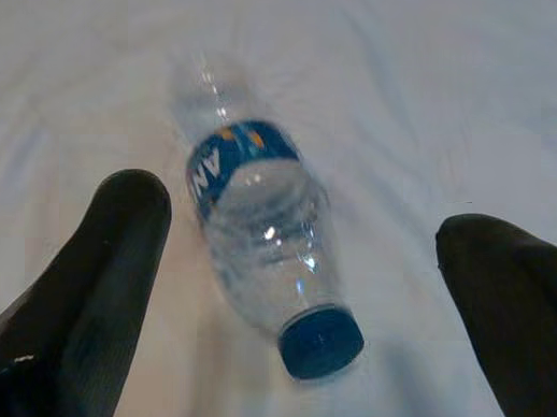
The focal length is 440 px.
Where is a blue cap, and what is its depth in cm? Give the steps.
Pixel: (322, 342)
Endpoints: (284, 361), (356, 325)
Apparent size = sqrt((356 - 284)^2 + (361 - 325)^2) = 80 px
Physical size: about 3.2 cm
Depth = focal length * physical size / apparent size = 440 * 3.2 / 80 = 17.6 cm
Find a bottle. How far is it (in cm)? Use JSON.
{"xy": [261, 206], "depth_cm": 19.7}
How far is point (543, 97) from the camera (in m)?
0.299
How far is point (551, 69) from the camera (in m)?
0.318
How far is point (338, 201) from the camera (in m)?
0.255
